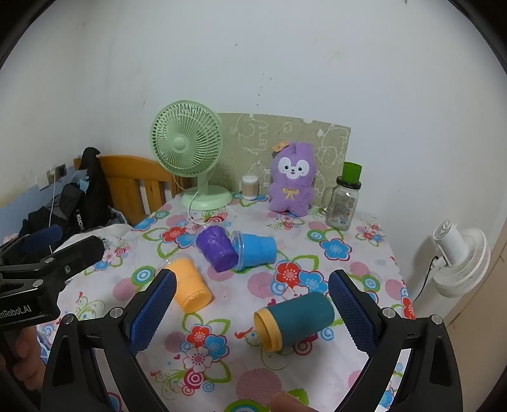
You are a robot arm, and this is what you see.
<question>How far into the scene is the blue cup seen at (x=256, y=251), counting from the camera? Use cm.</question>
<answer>Approximately 36 centimetres</answer>
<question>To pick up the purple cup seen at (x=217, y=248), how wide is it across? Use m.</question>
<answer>Approximately 0.06 metres</answer>
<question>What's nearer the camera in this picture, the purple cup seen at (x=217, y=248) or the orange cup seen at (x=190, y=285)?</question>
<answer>The orange cup</answer>
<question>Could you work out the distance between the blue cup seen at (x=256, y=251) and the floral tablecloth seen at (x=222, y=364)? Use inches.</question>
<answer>Approximately 8 inches</answer>
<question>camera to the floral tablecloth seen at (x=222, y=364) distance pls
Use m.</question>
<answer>Approximately 0.21 metres</answer>
